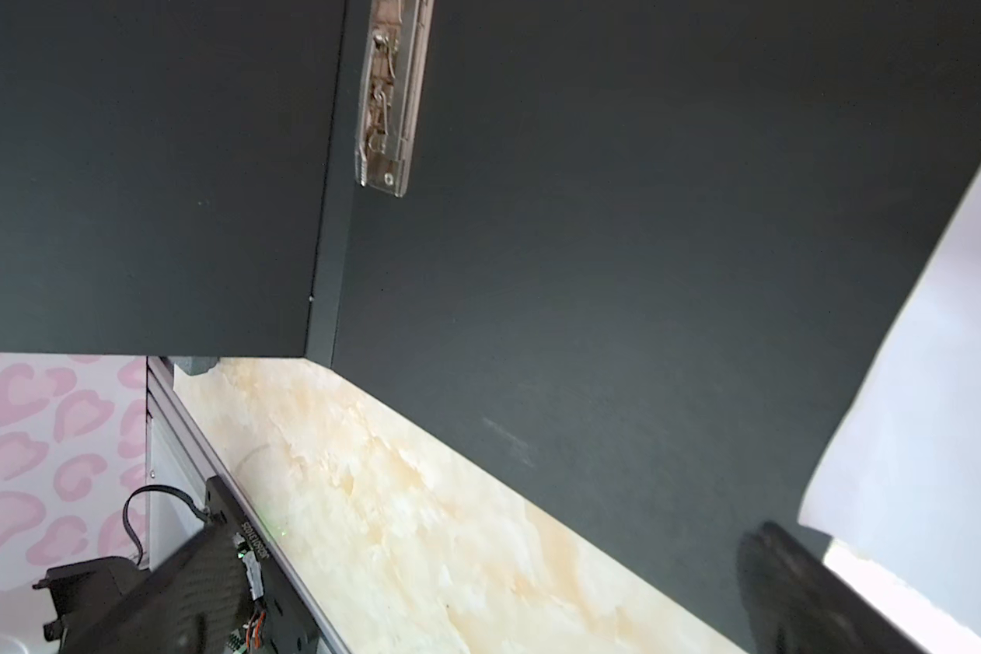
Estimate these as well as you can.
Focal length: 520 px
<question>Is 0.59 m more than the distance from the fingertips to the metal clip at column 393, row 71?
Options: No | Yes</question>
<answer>Yes</answer>
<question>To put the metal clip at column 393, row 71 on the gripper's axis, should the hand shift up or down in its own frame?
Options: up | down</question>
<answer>up</answer>
